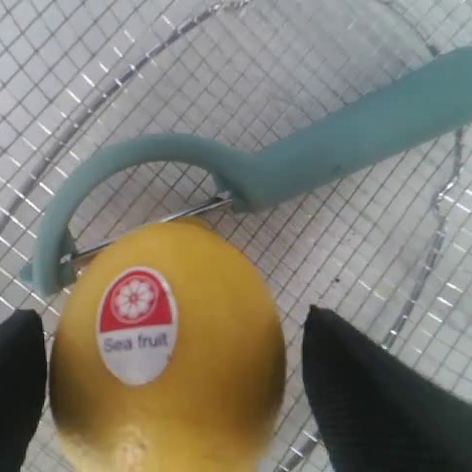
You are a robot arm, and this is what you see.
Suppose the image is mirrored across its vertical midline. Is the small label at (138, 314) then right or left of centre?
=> right
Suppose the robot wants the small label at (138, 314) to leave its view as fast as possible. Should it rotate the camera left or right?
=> right
